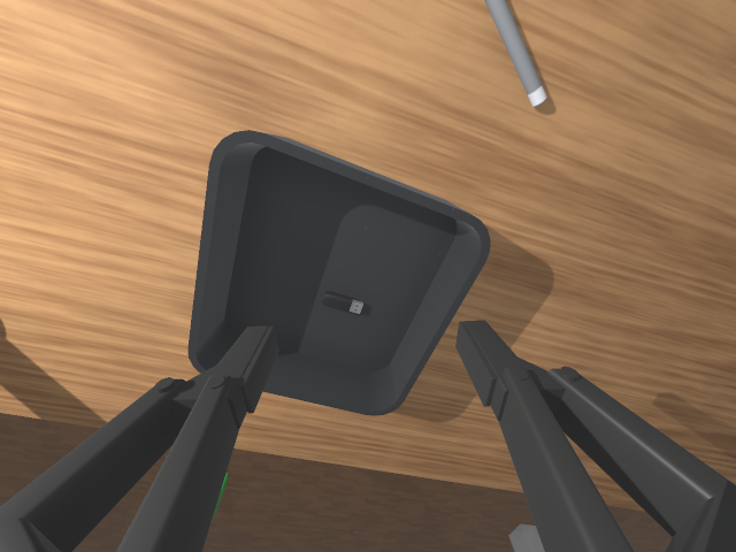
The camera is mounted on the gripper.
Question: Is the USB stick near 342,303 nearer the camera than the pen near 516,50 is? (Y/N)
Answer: N

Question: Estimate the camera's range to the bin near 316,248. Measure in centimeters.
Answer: 25.2 cm from the camera.

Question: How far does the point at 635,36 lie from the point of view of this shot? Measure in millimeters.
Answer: Roughly 195 mm from the viewpoint.

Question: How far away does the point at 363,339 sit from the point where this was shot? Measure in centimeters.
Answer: Roughly 29.9 cm.

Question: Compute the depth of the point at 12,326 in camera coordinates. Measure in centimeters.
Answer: Roughly 28.1 cm from the viewpoint.

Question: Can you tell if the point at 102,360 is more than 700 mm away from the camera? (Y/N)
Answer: N

